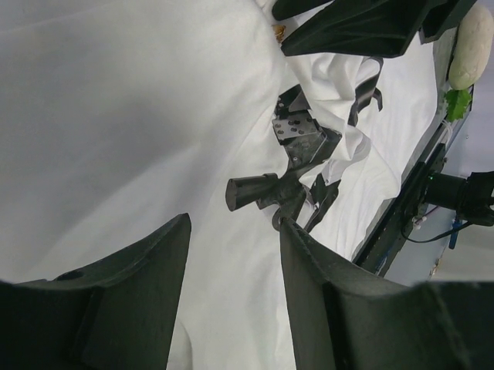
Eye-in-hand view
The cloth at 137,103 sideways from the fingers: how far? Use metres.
0.055 left
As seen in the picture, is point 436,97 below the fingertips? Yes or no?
No.
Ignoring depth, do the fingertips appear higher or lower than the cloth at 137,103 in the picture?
Lower.
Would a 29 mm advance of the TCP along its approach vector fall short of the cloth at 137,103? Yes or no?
Yes.
